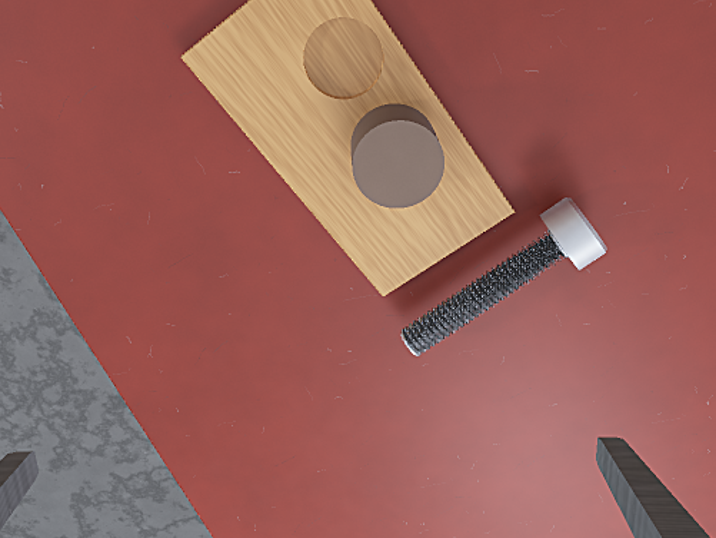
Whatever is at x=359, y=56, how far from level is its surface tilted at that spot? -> Approximately 0°
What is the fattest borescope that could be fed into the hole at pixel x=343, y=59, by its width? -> Approximately 4.1 cm
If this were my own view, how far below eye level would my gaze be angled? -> Approximately 61°
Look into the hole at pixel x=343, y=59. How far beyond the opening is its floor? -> Approximately 0.5 cm
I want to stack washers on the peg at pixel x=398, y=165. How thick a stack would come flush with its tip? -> Approximately 3.1 cm
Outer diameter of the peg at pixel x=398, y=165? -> Approximately 4.6 cm
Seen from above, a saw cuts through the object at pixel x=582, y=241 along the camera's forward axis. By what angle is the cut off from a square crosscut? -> Approximately 39°
